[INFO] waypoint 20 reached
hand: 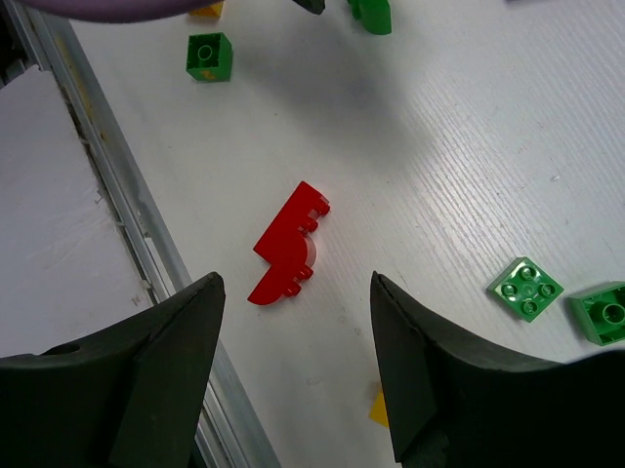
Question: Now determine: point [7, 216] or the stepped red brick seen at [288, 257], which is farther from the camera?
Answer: point [7, 216]

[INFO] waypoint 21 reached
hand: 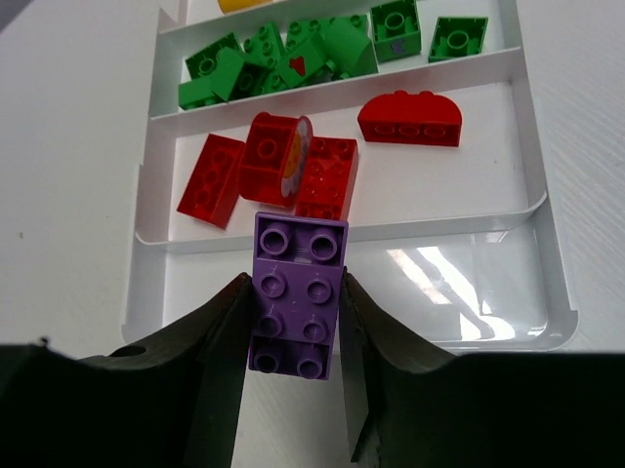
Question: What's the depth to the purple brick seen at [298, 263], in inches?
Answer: 5.2

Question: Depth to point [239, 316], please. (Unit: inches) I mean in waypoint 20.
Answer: 12.5

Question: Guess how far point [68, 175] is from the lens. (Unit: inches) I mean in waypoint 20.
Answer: 14.3

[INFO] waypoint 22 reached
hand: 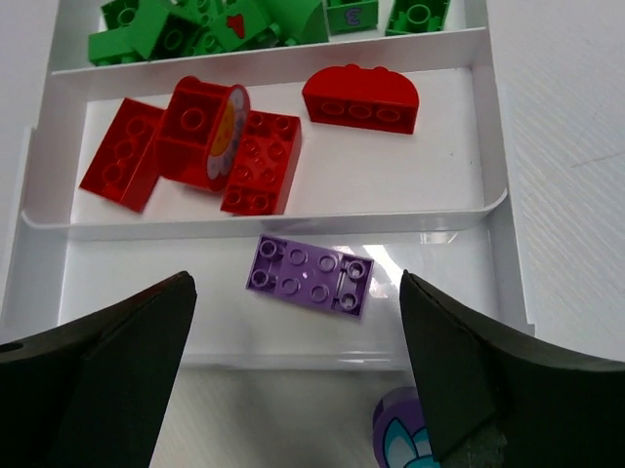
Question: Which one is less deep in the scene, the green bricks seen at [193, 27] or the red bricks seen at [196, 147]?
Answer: red bricks

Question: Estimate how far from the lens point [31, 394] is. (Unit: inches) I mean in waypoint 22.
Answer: 2.5

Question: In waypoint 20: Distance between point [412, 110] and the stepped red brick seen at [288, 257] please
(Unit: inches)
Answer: 5.9

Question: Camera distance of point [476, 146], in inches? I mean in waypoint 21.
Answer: 9.8

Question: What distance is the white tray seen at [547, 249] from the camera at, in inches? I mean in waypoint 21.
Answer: 8.2

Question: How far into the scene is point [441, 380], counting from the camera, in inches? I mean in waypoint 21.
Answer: 1.6

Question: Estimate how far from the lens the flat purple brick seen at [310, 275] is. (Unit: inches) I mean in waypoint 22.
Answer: 7.9

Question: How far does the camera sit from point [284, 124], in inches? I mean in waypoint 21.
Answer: 9.8

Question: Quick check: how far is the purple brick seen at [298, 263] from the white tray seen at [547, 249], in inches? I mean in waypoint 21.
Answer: 6.1

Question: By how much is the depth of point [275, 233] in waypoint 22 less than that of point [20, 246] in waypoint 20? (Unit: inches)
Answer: 5.9

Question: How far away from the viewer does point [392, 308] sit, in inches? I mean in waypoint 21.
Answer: 9.7

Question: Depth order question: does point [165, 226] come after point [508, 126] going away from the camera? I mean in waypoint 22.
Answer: yes

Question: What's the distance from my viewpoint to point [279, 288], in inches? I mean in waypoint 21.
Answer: 5.3

